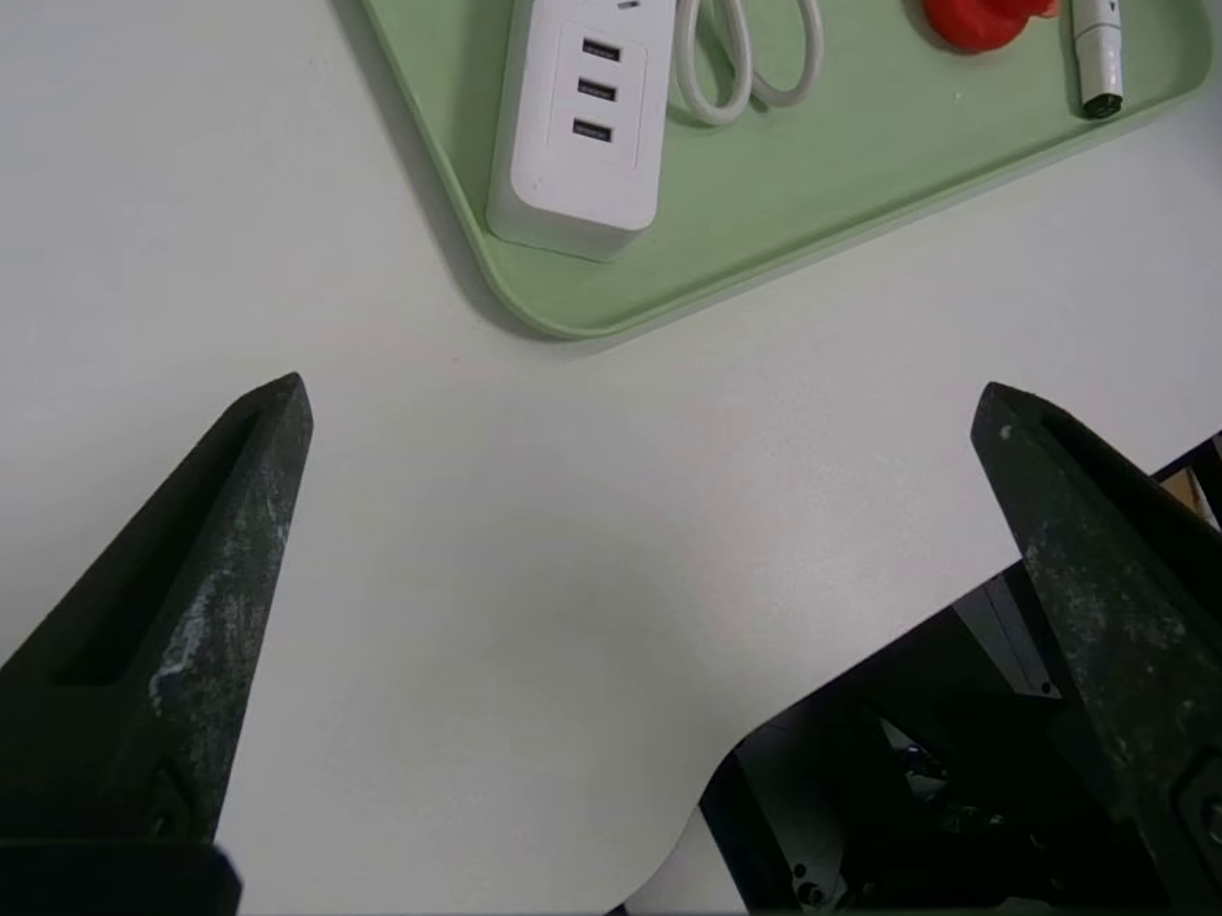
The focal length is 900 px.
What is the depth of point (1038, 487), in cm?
11.0
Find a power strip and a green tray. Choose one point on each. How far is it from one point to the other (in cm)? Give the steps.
Power strip: pixel (593, 29), depth ≈ 28.1 cm
Green tray: pixel (925, 122), depth ≈ 36.0 cm
Difference across the image ≈ 13.6 cm
Depth difference = 36.0 − 28.1 = 7.9 cm
Total distance = √(difference across the image² + depth difference²) = √(13.6² + 7.9²) = 15.7 cm
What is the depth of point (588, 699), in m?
0.29
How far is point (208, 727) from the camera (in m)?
0.09
